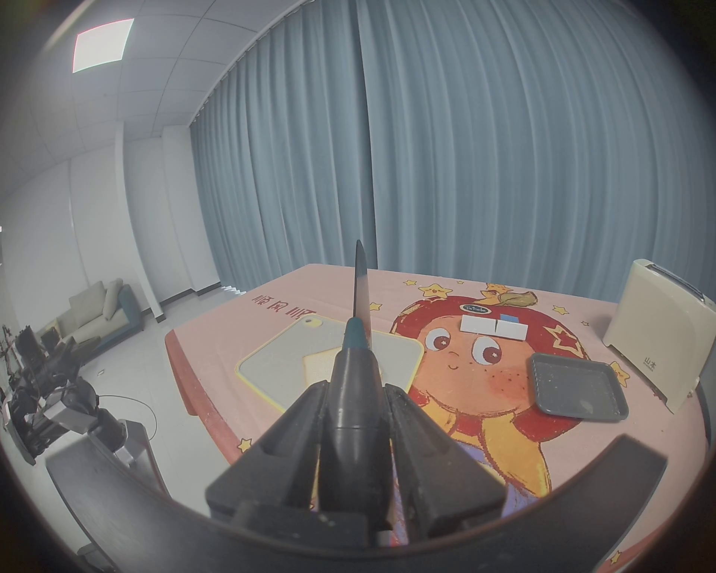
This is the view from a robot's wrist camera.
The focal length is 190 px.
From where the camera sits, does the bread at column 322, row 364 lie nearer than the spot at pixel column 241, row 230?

yes

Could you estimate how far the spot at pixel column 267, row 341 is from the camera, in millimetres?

336 millimetres

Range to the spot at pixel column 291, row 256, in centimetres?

164.1 centimetres

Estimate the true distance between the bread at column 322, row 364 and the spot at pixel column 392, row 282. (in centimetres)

33.8 centimetres

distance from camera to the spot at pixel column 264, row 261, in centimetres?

190.1 centimetres

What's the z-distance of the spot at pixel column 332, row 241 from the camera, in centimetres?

134.5 centimetres

